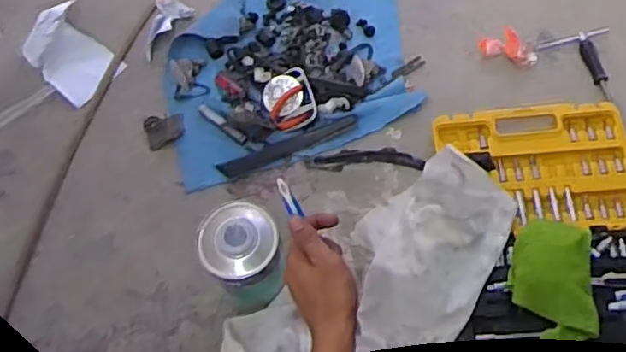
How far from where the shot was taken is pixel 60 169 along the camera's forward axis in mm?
1065

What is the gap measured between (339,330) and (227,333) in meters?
0.29

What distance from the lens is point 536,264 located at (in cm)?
85.0

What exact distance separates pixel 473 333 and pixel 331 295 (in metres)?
0.30

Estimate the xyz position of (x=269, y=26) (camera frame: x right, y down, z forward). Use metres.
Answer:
(-0.074, -0.256, 1.133)

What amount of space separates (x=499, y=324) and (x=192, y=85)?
0.60 m

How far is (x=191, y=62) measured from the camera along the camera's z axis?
111.7 centimetres

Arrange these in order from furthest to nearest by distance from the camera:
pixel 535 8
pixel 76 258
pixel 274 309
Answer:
pixel 535 8, pixel 76 258, pixel 274 309

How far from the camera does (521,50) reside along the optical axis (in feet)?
3.46

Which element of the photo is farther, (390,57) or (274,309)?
(390,57)

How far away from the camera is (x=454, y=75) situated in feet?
3.48

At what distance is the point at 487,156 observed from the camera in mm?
978

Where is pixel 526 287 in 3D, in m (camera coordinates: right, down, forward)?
(0.274, 0.144, 0.855)

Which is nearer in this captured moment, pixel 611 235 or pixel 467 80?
pixel 611 235

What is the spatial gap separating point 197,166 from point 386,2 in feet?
1.40

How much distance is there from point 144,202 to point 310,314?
44.0cm

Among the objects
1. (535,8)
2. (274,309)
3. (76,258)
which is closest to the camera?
(274,309)

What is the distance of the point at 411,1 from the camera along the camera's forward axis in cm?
113.7

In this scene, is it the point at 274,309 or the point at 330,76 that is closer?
the point at 274,309

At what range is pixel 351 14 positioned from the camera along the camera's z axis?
44.60 inches

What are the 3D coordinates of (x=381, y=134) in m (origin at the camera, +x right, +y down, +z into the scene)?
(0.107, -0.065, 1.035)

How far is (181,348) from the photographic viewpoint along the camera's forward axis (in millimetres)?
925

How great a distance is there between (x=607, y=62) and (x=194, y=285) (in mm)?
725
